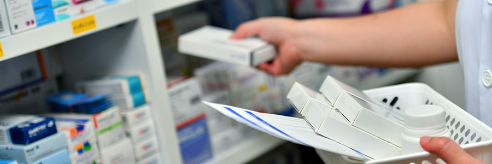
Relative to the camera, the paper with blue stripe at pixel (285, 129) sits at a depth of 66.3 cm.
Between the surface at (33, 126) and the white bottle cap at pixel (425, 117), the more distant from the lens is the surface at (33, 126).
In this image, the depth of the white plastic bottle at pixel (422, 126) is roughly 67.1 cm.
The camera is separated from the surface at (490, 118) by 81.5 cm.
